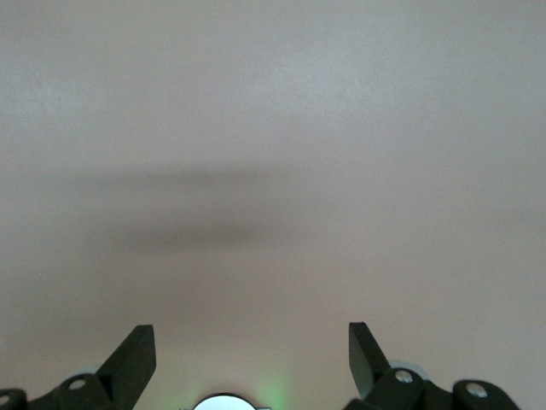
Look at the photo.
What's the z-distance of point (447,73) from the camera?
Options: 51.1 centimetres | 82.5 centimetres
51.1 centimetres
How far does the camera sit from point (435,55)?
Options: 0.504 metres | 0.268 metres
0.504 metres
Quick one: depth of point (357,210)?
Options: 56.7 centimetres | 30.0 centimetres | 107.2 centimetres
56.7 centimetres
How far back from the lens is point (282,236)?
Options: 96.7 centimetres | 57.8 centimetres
57.8 centimetres
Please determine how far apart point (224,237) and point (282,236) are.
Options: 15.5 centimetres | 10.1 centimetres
10.1 centimetres
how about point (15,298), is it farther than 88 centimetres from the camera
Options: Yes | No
No
